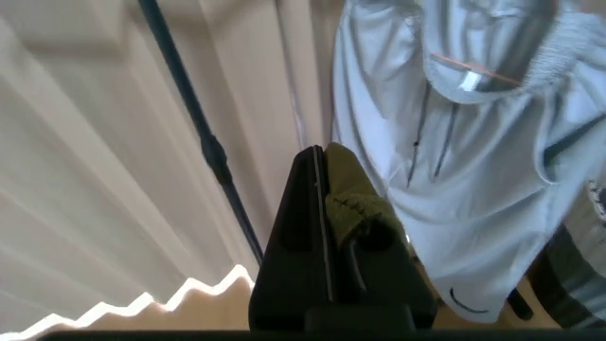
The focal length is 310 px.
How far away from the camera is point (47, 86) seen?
0.526 metres

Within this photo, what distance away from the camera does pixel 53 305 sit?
108.5 cm

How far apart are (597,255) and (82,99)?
46.81 inches

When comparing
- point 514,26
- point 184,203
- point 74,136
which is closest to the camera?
point 514,26

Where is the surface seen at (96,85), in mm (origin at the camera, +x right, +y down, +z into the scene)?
(-363, -147, 563)

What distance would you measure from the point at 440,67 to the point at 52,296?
4.346ft

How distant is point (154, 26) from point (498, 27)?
433mm

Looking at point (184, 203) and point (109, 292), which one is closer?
point (184, 203)

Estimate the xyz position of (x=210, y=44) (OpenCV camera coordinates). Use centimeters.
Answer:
(-16.4, -23.1, 59.0)

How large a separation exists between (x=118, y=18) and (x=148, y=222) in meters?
0.559

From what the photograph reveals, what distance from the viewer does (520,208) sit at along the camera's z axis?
0.494m

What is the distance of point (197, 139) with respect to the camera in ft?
2.177

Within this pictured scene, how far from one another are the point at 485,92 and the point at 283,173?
0.523 meters

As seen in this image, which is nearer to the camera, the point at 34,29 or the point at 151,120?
the point at 34,29

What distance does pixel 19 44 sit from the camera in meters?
0.475

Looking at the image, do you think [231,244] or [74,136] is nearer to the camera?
[74,136]

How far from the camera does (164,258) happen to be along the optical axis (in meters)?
1.065

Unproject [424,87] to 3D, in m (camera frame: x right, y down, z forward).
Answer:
(0.206, -0.129, 0.502)

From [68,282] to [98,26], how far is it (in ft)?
2.835

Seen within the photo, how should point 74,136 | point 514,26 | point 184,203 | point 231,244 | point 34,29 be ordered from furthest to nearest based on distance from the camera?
point 231,244 > point 184,203 > point 74,136 > point 34,29 > point 514,26

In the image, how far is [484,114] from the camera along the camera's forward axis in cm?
45.7

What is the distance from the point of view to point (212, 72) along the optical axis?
62.0 cm

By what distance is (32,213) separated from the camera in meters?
0.728
